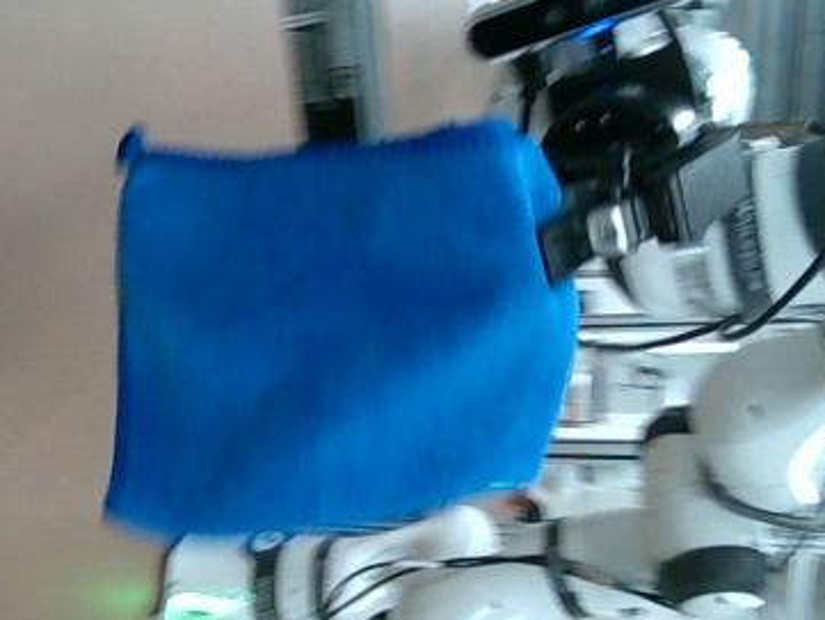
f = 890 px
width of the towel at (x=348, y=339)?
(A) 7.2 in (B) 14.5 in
(A) 7.2 in
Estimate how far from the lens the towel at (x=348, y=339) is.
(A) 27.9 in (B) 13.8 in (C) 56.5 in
(B) 13.8 in
